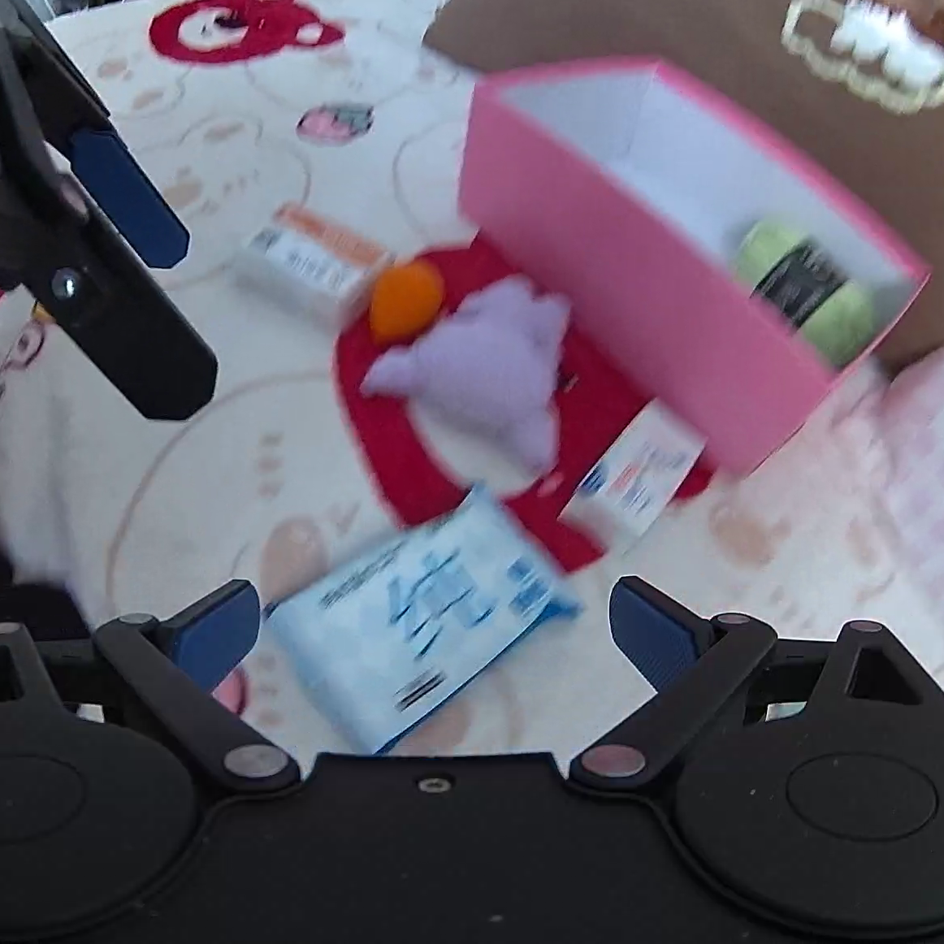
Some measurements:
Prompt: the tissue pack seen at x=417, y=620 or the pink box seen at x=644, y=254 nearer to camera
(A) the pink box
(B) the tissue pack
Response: (B) the tissue pack

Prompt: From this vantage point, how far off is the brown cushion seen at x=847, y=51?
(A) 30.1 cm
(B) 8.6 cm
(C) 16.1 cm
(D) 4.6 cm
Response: (A) 30.1 cm

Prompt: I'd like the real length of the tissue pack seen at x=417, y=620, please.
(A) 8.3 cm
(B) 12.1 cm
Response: (B) 12.1 cm

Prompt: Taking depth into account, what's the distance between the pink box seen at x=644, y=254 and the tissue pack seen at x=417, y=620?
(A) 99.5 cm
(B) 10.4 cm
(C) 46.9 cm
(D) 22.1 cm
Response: (D) 22.1 cm

